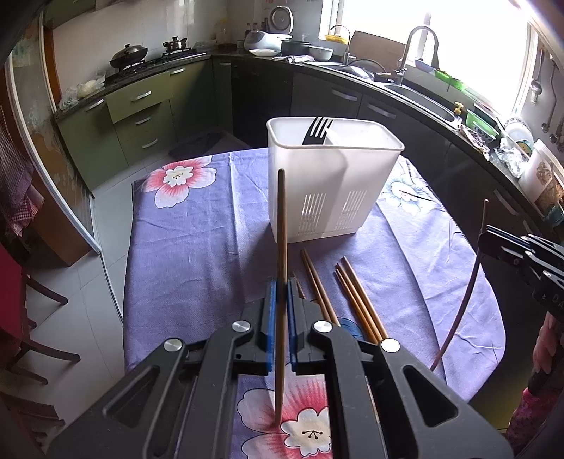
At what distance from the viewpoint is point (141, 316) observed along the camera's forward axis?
223mm

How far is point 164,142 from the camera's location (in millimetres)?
1512

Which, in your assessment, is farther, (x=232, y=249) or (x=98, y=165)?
(x=98, y=165)

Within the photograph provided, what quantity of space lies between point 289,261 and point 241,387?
0.172m

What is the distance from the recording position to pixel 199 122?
161.8cm

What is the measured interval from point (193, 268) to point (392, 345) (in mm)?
261

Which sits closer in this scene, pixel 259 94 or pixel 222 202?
pixel 222 202

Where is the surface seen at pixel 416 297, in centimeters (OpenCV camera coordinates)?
(19.7, 9.5, 26.0)

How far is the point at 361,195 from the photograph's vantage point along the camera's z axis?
0.248 metres

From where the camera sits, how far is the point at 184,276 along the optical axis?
264 mm

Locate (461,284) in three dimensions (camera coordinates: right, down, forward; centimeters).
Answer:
(31.7, 9.2, 27.1)

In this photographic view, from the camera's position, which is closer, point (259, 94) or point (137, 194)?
point (137, 194)

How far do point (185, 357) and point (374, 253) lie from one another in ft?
0.976

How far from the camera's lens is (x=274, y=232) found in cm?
29.3

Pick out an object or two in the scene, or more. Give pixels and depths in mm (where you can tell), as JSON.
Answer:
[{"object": "white two-compartment utensil holder", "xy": [331, 184], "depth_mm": 221}, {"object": "sink", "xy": [421, 98], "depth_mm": 815}, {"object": "purple floral cloth", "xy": [197, 233], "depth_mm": 307}, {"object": "light wooden chopstick", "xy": [281, 230]}, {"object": "black fork", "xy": [317, 131], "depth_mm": 227}]

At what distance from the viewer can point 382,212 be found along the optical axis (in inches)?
13.99

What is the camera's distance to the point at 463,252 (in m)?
0.311

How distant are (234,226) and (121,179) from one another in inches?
67.99
